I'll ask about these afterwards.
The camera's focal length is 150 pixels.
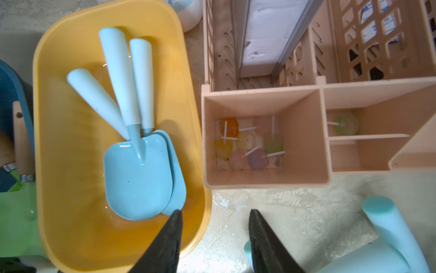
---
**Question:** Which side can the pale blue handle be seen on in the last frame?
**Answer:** Left.

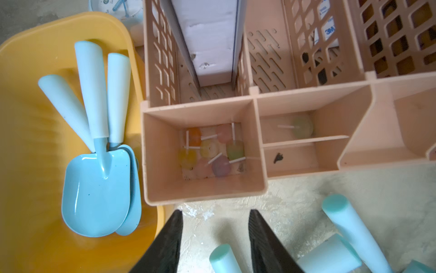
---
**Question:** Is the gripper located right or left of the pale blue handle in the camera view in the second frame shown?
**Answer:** Right.

